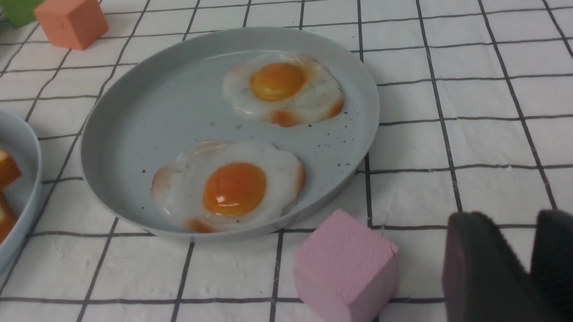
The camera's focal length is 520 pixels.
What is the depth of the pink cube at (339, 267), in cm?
24.0
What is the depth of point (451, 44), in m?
0.382
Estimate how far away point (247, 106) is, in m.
0.348
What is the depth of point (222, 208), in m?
0.285
